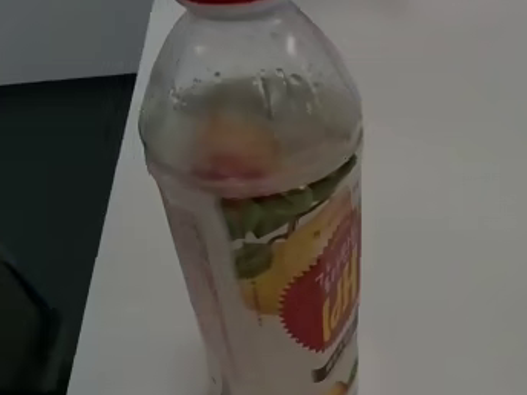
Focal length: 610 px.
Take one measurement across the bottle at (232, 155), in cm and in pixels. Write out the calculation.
Physical size ≈ 6.1 cm
Edge pixels: (146, 155), (359, 155)
Size in pixels = 359 − 146 = 213 px
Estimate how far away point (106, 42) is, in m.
1.906
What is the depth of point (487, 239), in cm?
35.0
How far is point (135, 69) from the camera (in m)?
1.983
